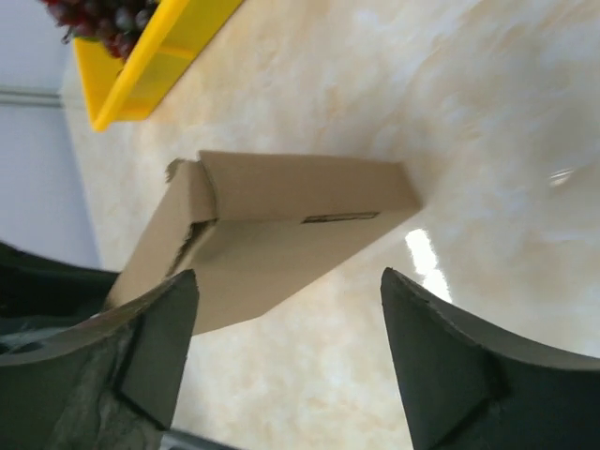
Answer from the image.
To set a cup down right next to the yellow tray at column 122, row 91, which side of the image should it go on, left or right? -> left
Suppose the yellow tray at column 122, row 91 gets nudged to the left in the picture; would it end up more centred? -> no
